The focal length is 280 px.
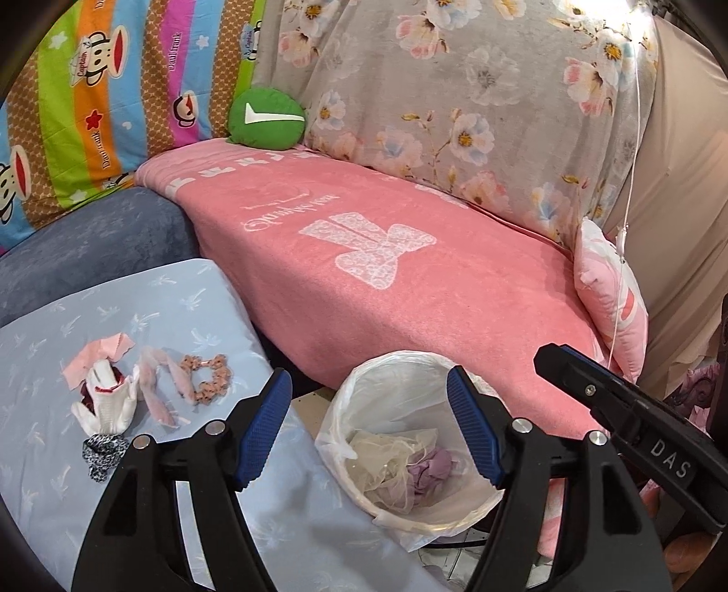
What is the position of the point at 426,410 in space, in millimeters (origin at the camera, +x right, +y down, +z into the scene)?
(94, 190, 439)

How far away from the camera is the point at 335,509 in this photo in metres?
0.220

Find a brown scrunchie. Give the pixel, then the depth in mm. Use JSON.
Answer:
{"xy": [204, 378], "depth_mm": 295}

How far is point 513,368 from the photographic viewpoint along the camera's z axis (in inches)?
14.79

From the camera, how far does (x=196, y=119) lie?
0.769 m

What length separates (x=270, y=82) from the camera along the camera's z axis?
928 mm

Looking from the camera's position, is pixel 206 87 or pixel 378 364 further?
pixel 206 87

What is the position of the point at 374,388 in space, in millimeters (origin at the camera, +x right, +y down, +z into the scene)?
(6, 133, 399)

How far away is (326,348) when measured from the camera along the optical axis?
48.6 centimetres

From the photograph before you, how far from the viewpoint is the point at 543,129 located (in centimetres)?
62.2

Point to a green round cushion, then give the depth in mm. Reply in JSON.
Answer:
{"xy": [266, 119], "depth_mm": 940}

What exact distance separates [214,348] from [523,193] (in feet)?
3.049

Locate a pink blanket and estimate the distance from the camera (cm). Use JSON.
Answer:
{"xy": [409, 273], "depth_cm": 50.2}

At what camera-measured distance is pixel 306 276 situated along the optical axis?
451 mm

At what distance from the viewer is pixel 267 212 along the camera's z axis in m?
0.552

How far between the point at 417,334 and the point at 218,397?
0.283 metres

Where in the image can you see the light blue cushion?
(54, 318)

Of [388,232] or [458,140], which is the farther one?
[458,140]

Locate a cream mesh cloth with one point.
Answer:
(382, 460)

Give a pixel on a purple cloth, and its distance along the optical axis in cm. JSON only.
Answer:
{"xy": [432, 469], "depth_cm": 38.9}

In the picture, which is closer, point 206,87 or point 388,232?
point 388,232

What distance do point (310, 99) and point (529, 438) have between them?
1305 millimetres
